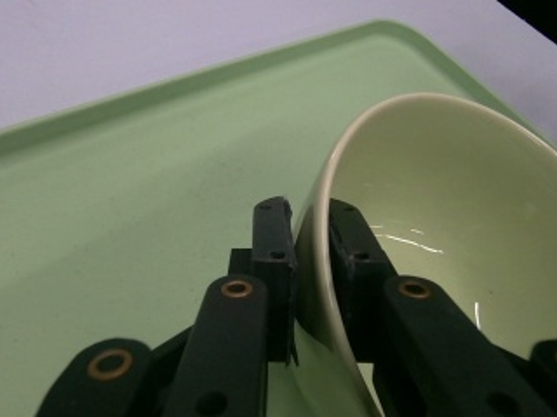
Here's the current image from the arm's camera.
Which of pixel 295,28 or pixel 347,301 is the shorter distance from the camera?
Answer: pixel 347,301
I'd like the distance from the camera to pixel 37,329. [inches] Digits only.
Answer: 4.7
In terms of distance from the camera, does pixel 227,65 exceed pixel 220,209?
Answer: yes
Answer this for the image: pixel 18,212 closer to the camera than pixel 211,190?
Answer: yes
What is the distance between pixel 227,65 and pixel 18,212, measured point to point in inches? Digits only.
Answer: 4.9
